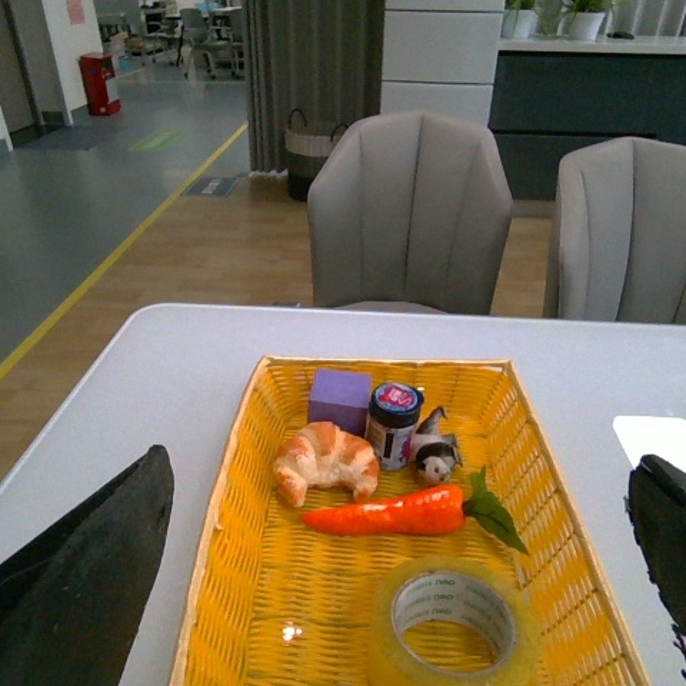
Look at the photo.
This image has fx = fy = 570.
> Which direction should the gripper move sideways to line up with the tape at pixel [425, 589]?
right
> Left or right: which way does the basket at pixel [269, 575] travel to reach the tape at pixel [425, 589] in this shot?
right
